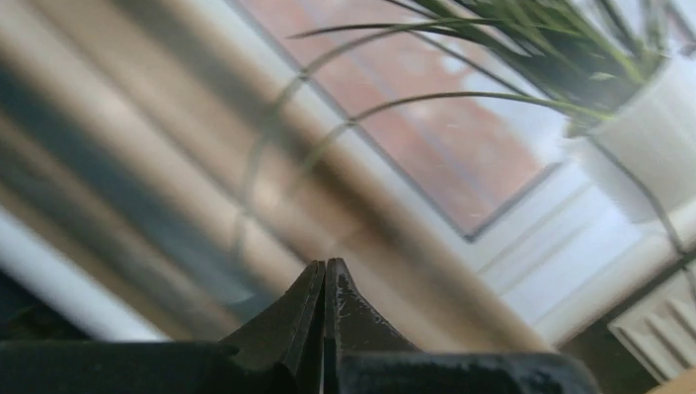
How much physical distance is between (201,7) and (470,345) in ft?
0.52

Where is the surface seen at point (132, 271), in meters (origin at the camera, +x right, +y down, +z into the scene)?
(-0.083, 0.029, 0.163)

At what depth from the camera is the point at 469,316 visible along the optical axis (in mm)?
168

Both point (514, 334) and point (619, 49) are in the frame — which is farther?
point (514, 334)

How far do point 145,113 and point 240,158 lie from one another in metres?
0.04

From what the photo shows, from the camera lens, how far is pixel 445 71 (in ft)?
0.46

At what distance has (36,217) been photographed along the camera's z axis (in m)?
0.16

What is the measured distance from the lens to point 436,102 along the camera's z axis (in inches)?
5.67

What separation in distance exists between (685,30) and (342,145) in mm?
119

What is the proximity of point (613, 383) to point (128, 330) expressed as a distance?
0.20 meters

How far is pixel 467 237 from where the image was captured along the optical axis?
0.16m

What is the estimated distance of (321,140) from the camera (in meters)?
0.15

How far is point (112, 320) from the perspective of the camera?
0.17 meters

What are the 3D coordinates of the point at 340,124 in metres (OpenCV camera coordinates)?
(-0.003, -0.025, 0.147)

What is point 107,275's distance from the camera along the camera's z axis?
16.4 cm

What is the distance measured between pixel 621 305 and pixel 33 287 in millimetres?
229

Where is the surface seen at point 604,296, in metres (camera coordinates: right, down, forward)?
(0.101, 0.039, 0.165)

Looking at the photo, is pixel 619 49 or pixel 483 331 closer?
pixel 619 49

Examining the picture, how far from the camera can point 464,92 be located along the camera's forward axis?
0.14 meters

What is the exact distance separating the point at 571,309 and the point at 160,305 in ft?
0.54
